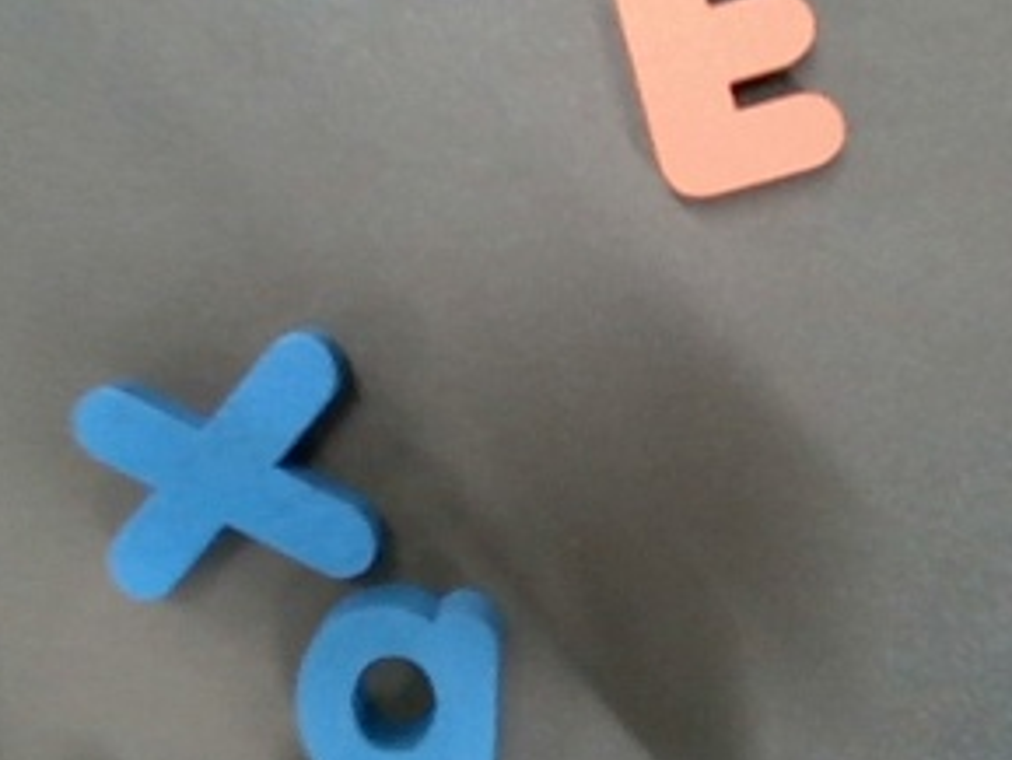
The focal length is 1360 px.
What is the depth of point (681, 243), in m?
0.158
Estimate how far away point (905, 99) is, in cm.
15.4
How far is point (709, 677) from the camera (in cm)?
16.6
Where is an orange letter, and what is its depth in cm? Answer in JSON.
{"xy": [695, 50], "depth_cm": 14.8}
